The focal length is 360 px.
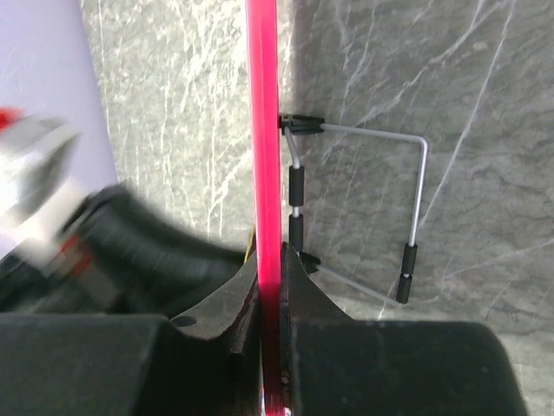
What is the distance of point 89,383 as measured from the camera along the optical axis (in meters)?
0.031

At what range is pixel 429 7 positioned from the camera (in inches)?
9.66

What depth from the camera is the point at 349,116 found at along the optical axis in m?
0.315

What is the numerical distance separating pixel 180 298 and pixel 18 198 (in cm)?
10.8

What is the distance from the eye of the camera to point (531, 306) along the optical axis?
0.807 feet

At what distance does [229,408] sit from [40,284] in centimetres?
21.4

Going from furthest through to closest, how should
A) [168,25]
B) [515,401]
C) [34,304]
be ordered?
[168,25]
[34,304]
[515,401]

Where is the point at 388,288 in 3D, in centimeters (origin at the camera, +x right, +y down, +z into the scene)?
(10.4, 7.6, 33.3)

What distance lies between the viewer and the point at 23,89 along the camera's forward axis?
2.190ft

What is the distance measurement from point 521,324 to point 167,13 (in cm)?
52.2

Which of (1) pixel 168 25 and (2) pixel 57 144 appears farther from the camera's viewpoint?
(1) pixel 168 25

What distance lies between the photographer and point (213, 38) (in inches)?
16.65

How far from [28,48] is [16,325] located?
81.9 cm

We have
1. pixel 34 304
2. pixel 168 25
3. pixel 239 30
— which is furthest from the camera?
pixel 168 25

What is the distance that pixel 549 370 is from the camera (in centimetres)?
24.8

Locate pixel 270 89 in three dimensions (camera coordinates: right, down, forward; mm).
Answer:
(-2, -27, 81)

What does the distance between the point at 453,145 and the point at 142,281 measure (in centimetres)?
23.4

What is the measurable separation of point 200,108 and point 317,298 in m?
0.433

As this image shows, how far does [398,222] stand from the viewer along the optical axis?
0.308m

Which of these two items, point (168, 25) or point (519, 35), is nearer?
point (519, 35)

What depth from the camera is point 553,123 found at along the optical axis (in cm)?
21.1

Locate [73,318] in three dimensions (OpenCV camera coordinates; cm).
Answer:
(-2.0, 1.1, 3.5)

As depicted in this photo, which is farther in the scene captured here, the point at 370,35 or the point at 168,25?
the point at 168,25
